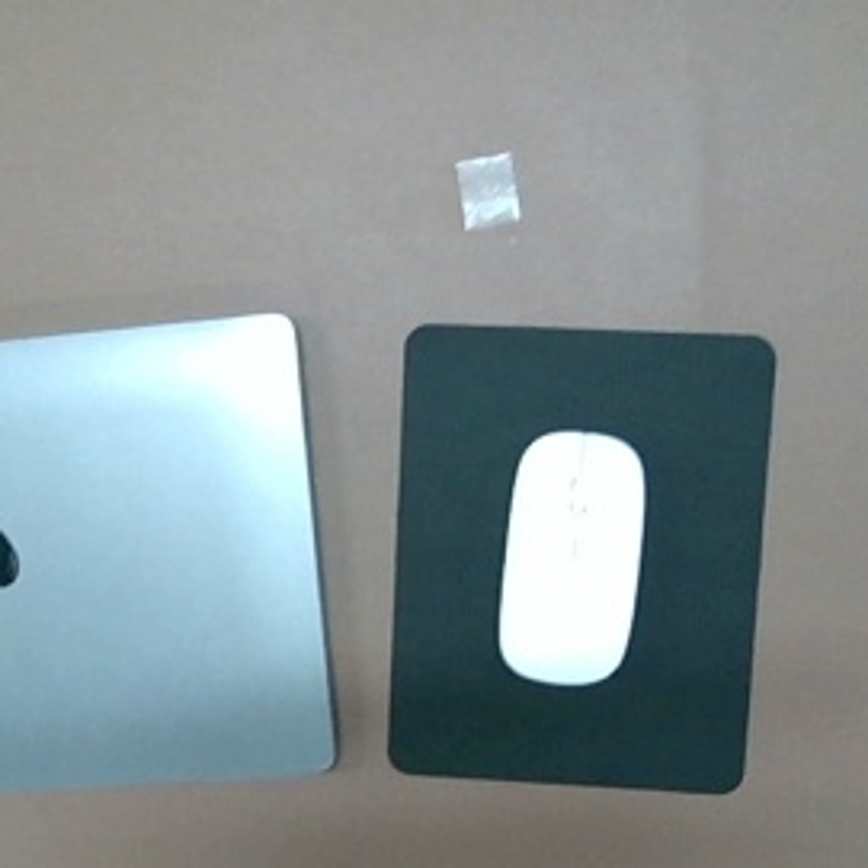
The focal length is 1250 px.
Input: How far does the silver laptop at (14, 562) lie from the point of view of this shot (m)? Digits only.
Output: 0.572
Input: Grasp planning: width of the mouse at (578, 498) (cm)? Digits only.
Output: 5.8
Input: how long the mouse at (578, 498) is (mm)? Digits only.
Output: 112
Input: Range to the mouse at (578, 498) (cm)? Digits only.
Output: 55.2
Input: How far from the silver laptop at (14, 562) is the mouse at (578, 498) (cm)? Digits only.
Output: 25.8
